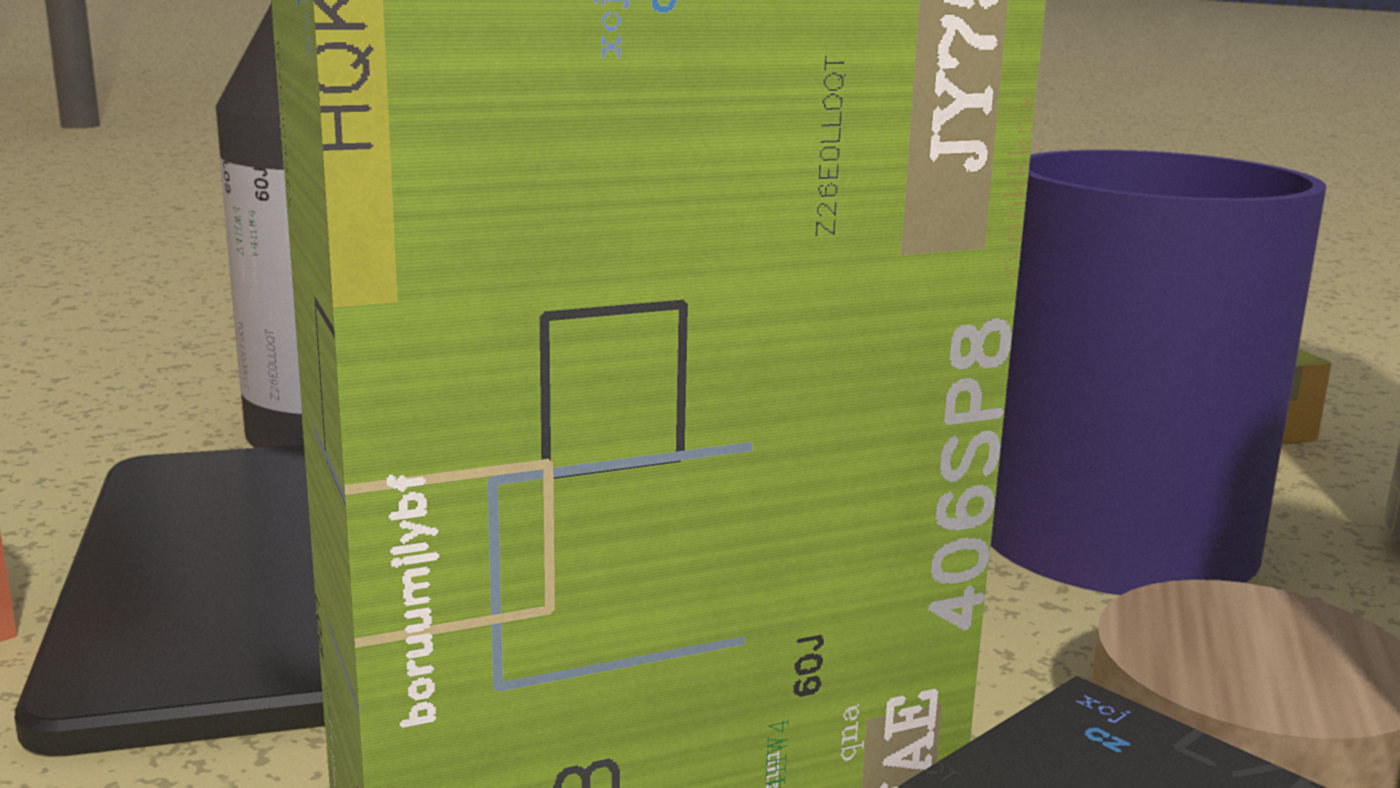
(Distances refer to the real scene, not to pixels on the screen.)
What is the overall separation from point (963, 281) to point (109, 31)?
1963 millimetres

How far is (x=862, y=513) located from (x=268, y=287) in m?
0.254

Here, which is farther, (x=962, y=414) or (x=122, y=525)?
(x=122, y=525)

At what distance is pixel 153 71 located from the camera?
141.8 centimetres

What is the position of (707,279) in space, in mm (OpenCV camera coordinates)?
(1, -14, 171)

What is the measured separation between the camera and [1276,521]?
1.259 feet

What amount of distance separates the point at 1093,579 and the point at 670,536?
190mm

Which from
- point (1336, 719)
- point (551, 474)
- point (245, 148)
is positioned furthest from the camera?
point (245, 148)

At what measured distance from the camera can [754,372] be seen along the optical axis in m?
0.178

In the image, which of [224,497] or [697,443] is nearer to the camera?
[697,443]

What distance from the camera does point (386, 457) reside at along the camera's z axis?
16.1cm

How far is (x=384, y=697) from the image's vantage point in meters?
0.171

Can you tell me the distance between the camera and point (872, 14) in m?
0.169

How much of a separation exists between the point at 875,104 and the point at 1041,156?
20.3 cm

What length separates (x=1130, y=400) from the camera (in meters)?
0.323

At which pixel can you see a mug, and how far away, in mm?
(1151, 365), 319 mm

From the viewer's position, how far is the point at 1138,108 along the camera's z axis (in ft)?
4.327

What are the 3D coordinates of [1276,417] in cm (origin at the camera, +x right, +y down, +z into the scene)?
(14.1, 0.6, 33.3)
